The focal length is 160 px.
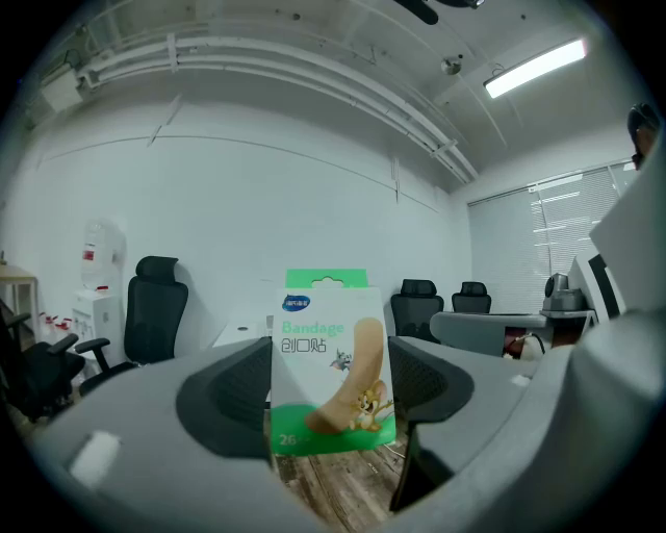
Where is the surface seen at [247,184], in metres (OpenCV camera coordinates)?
(-0.639, -0.587, 1.005)

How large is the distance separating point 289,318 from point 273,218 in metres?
1.14

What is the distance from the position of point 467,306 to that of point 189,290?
2.58 metres

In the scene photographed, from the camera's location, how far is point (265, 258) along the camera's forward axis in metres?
1.05

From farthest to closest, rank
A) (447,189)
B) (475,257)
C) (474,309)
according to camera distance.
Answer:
(447,189) → (475,257) → (474,309)

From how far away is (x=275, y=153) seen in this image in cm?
110.1

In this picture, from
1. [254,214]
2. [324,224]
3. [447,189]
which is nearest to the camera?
[254,214]

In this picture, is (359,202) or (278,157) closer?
(278,157)

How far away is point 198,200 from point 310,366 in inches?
51.80

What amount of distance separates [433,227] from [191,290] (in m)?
2.65

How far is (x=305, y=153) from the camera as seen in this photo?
1211mm

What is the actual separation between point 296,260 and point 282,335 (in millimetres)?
1082

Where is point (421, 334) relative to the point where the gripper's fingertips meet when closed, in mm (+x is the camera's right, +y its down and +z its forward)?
(785, 583, 1120)

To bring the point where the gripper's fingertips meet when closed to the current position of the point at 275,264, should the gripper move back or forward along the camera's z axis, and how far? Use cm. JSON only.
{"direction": "forward", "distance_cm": 96.2}

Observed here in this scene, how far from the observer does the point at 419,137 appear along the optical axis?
137.9 centimetres

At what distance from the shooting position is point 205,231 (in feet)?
2.88

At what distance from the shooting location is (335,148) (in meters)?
1.35

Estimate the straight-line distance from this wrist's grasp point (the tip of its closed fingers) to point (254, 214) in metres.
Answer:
1.15

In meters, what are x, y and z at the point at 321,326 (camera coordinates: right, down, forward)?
(-0.007, 0.037, 0.089)

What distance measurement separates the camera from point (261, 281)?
1.03m

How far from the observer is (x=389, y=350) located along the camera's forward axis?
0.08 meters

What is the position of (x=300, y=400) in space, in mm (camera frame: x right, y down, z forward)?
(-18, 73, 68)

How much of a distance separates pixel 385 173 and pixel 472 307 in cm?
184.0

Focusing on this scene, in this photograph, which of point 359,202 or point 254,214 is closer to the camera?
point 254,214

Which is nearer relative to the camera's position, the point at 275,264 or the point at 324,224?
the point at 275,264

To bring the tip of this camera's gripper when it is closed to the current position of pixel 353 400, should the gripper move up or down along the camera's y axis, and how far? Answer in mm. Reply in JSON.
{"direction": "down", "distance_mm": 21}

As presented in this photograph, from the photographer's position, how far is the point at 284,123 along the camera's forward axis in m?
1.14
